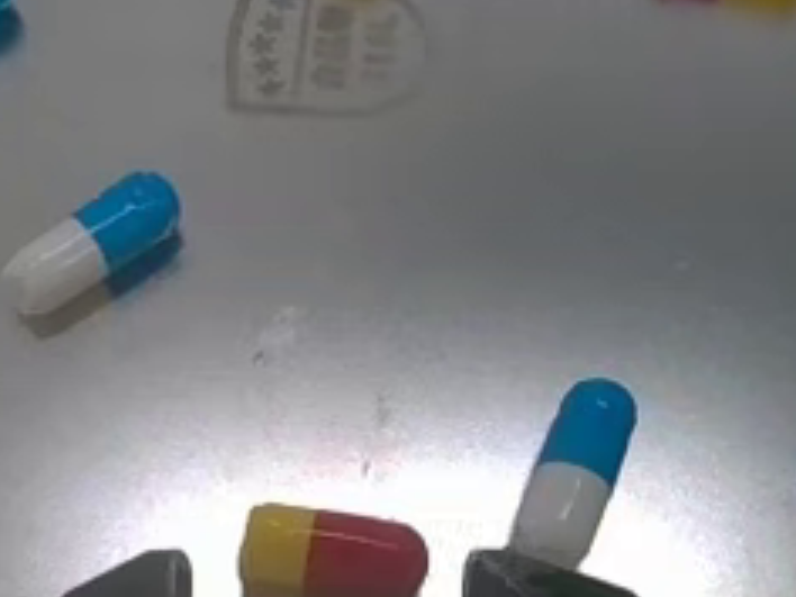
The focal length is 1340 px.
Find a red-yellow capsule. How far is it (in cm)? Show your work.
Position in the image: (332, 561)
Edge pixels: (240, 549), (423, 580)
Span in pixels = √((423 − 240)² + (580 − 549)²) = 186 px
Real span ≈ 1.6 cm
Depth = focal length × real span ÷ span in pixels = 1340 × 1.6 ÷ 186 = 11.5 cm
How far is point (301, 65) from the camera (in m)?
0.147
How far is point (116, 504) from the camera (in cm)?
12.5
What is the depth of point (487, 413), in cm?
12.6
